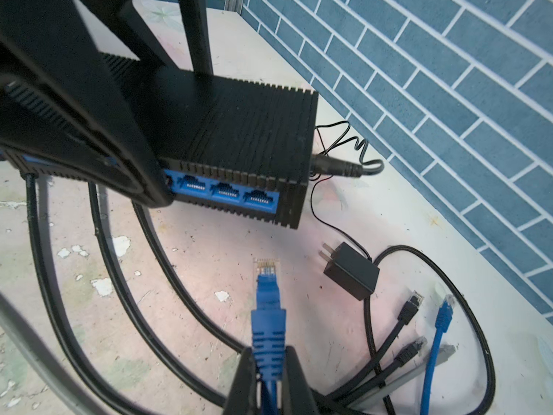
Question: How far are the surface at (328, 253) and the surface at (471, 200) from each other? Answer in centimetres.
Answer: about 31.0 centimetres

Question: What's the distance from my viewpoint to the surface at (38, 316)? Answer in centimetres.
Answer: about 16.2 centimetres

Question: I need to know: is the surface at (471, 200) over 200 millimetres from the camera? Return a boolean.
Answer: true

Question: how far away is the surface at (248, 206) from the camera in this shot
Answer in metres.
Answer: about 0.110 metres

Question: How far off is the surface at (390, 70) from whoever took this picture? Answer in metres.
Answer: about 0.472 metres

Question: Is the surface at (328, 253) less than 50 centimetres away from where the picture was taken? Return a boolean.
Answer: true

